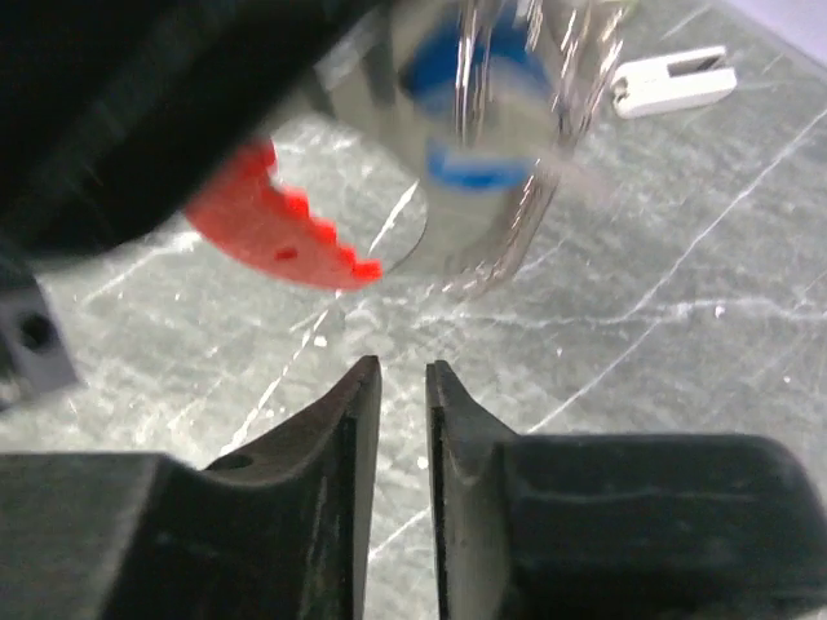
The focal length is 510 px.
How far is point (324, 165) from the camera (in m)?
0.389
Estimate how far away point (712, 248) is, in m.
0.416
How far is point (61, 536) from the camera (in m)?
0.031
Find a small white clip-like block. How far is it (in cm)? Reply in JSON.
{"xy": [685, 80], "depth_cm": 41.1}
